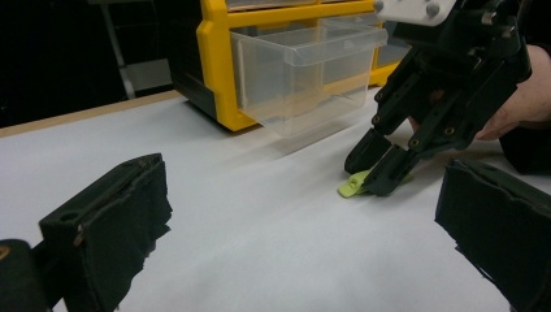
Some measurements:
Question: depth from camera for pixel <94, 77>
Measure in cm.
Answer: About 139.7 cm.

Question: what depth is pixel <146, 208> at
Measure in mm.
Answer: About 81 mm.

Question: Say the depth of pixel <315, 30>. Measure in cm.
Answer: About 30.7 cm.

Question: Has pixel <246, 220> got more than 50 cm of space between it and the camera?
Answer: No.

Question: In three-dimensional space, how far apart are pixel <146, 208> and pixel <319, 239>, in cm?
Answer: About 13.0 cm.

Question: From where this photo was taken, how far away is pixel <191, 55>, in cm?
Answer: About 29.7 cm.

